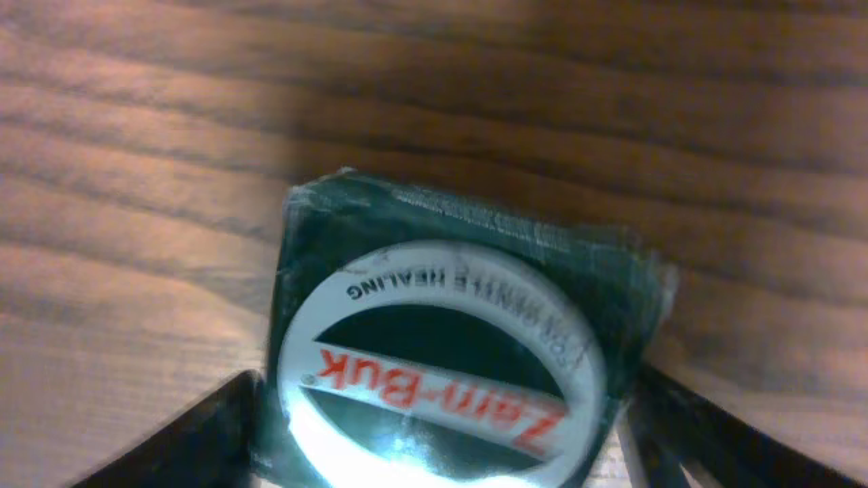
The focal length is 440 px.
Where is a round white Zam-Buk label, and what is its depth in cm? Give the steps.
Location: (441, 361)
Edges: (278, 364), (602, 364)
Span in pixels = 602 - 278 = 324 px
Physical span ≈ 5.6 cm
Depth = focal length · physical span / span in pixels = 440 · 5.6 / 324 = 7.6 cm
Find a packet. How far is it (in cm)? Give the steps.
Location: (468, 316)
Edges: (272, 322), (636, 371)
Span in pixels = √((636 - 272)² + (371 - 322)²) = 367 px
Physical span ≈ 6.6 cm
Depth = focal length · physical span / span in pixels = 440 · 6.6 / 367 = 7.9 cm
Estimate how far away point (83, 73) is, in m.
0.097
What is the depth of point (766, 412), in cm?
9.7
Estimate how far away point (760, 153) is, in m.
0.084
